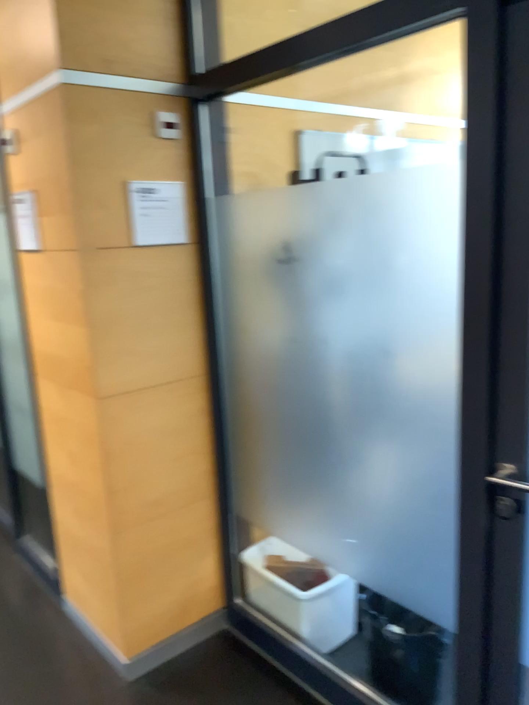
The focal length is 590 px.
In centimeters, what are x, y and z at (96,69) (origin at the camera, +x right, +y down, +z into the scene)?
(-52, -86, 185)

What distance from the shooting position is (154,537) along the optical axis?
2.19 metres

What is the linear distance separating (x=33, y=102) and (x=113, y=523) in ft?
4.96

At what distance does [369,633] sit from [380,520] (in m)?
0.67

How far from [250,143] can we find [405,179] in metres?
0.91

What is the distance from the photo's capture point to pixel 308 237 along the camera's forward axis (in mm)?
1810

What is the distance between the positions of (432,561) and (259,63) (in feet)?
5.03

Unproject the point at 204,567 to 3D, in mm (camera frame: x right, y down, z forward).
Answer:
(-238, 892, 2367)

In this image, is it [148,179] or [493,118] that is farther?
[148,179]

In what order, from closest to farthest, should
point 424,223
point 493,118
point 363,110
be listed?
point 493,118
point 424,223
point 363,110

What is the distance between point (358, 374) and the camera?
174 cm

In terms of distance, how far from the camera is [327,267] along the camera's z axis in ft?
5.81

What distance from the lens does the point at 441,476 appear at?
157cm

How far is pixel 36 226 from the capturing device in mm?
2268

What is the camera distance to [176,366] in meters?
2.16

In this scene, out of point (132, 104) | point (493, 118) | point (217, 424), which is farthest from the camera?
point (217, 424)

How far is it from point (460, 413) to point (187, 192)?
1.23 meters

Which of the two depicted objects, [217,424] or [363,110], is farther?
[363,110]

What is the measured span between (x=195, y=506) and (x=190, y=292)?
836 millimetres

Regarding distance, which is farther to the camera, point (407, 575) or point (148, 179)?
point (148, 179)

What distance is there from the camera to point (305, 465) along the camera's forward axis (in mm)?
2010

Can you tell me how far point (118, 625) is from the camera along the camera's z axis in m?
2.23

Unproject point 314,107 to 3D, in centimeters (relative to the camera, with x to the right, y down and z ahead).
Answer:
(21, -99, 247)
